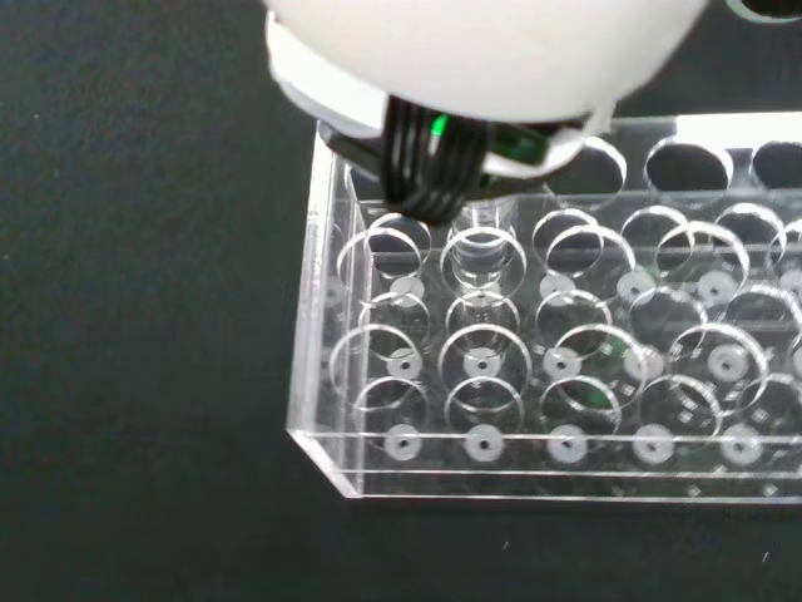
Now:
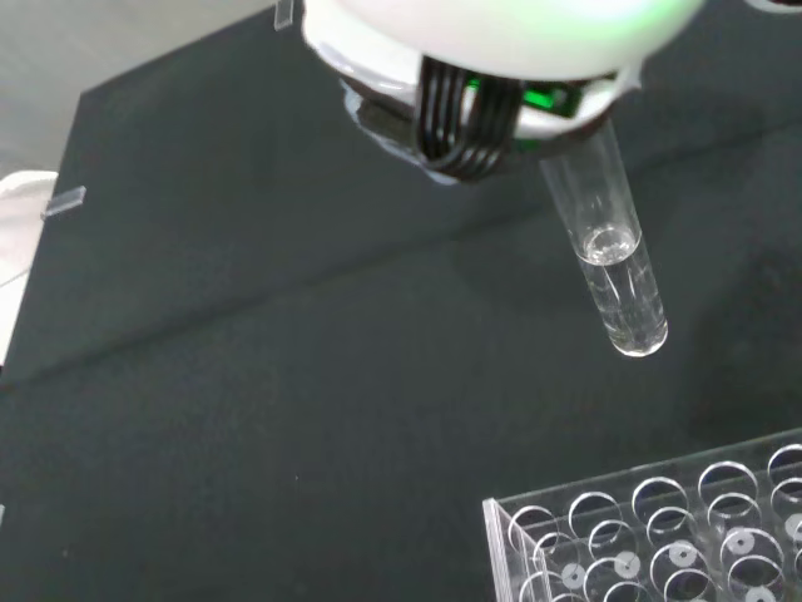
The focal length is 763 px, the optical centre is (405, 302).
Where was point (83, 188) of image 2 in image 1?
out of view
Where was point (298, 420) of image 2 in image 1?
[65, 34]
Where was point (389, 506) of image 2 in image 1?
[173, 168]
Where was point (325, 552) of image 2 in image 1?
[62, 208]
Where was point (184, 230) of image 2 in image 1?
out of view
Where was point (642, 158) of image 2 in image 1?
out of view
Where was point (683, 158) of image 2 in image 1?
out of view
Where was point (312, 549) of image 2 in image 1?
[43, 201]
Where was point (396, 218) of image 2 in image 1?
out of view
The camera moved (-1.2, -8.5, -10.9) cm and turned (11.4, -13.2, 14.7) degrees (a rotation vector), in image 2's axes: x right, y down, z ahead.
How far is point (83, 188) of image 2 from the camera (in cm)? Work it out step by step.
Same point in image 1: out of view, so can't triangulate
Depth ≈ 69.5 cm
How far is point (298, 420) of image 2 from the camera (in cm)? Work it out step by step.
Same point in image 1: (65, 34)
Lens distortion: small
Corrected for the turn = (65, 34) rotated by (-11.4, 13.2, -14.7) degrees = (235, 270)
Shift in y = 270 - 420 = -150 px
Pixels from centre = 270 - 302 = -32 px
Depth = (focal length × move down - pixels from centre × move ahead) / shift = (763 × (-8.5) - (-32) × (-10.9)) / (-150) = (-6485.5 - 348.8) / (-150) = -6834.3 / (-150) = 45.6 cm
